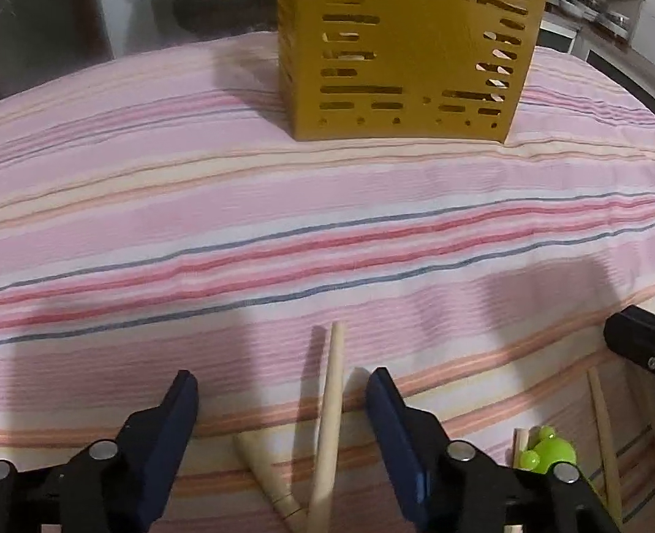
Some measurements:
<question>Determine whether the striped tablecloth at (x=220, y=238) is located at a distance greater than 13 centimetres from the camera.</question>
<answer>Yes.</answer>
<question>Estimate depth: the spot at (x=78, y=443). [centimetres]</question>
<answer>9.8 centimetres.</answer>
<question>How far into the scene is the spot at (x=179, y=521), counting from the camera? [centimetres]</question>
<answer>8.9 centimetres.</answer>
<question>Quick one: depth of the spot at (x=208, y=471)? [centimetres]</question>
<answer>10.1 centimetres.</answer>
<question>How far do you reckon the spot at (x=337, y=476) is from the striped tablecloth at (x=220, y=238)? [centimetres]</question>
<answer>10.6 centimetres.</answer>
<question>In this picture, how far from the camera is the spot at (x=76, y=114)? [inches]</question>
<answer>8.7 inches.</answer>
